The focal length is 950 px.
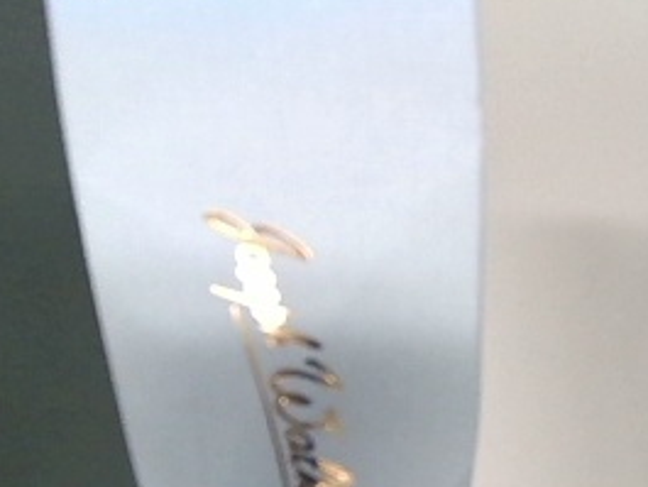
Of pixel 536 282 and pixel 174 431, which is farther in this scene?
pixel 536 282

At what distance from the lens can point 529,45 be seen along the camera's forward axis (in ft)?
1.189

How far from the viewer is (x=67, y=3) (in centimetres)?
7.3

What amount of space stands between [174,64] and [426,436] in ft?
0.115

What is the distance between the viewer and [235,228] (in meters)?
0.074

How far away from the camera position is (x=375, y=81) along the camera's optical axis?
0.233 ft

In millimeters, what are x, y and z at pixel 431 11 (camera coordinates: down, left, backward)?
(-16, -8, -70)

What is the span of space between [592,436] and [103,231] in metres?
0.336

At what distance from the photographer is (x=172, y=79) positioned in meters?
0.073

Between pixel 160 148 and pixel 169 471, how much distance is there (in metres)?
0.027

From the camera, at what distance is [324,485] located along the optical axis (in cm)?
7.9

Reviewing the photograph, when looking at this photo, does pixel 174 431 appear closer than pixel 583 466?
Yes

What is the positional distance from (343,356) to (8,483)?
0.377m

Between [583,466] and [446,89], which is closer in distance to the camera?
[446,89]

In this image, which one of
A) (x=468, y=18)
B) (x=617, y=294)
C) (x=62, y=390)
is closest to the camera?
(x=468, y=18)

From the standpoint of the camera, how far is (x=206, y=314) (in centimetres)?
7.6

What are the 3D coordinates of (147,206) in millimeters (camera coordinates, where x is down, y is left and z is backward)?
(-3, 13, -75)

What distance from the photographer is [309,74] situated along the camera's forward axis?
7.1 centimetres

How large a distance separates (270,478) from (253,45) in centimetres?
3.5

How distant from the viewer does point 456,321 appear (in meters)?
0.075

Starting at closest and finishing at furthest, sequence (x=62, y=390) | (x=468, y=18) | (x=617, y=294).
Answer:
1. (x=468, y=18)
2. (x=617, y=294)
3. (x=62, y=390)

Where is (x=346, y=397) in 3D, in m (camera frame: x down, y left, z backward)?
(0.013, -0.002, -0.077)
